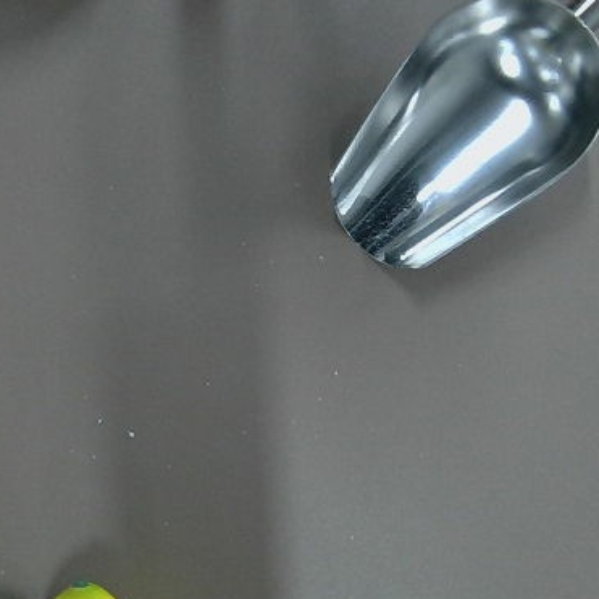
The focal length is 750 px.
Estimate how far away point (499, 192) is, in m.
0.37
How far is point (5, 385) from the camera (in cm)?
42.3
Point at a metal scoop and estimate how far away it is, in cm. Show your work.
Location: (494, 107)
Opposite edges: (454, 11), (598, 128)
Span in pixels = √((598 - 454)² + (128 - 11)²) = 186 px
True span ≈ 9.1 cm
Depth = focal length × true span / span in pixels = 750 × 9.1 / 186 = 36.7 cm
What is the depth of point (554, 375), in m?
0.39
